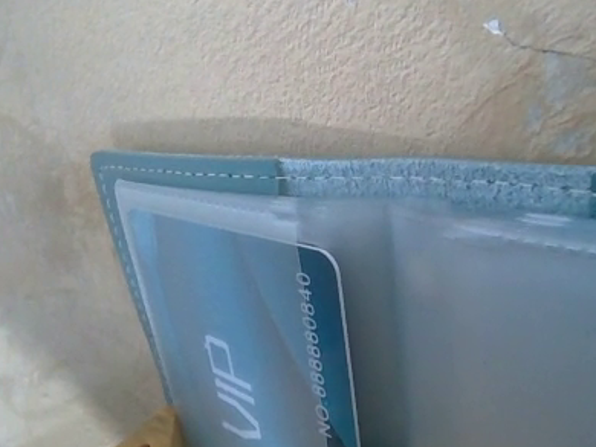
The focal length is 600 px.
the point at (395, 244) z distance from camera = 79mm
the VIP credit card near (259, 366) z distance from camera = 102mm
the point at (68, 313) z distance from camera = 184mm
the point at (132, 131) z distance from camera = 127mm
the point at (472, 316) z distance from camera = 73mm
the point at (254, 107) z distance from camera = 98mm
